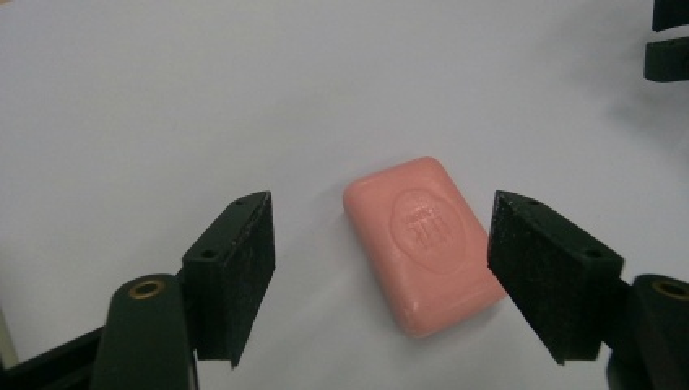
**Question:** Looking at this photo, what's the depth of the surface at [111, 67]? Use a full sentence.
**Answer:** Looking through the camera, the surface at [111, 67] is about 24.3 centimetres away.

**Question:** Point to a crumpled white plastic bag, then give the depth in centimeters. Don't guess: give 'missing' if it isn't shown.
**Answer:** missing

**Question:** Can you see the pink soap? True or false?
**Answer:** True.

